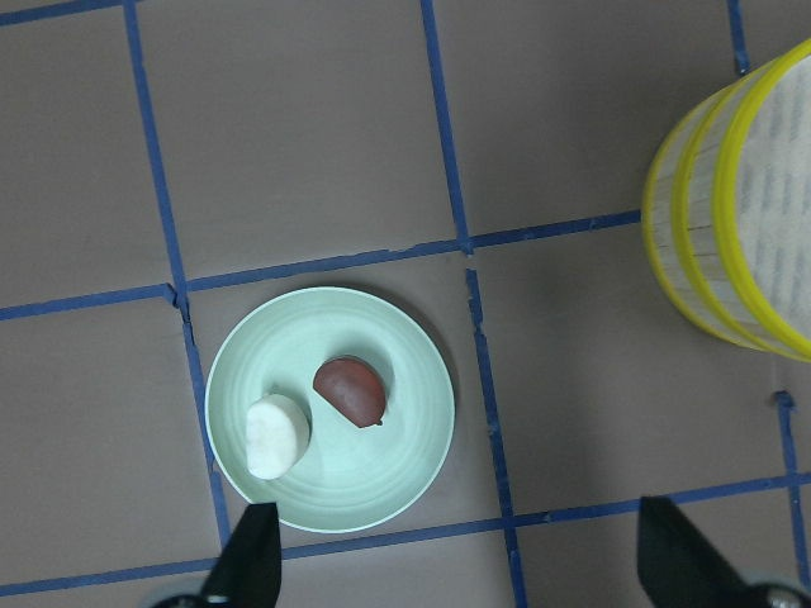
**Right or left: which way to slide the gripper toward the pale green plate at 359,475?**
Left.

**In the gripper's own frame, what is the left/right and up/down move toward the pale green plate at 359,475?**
Left 5.7 cm, then down 12.2 cm.

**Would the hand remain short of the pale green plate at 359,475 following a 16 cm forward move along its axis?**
Yes.

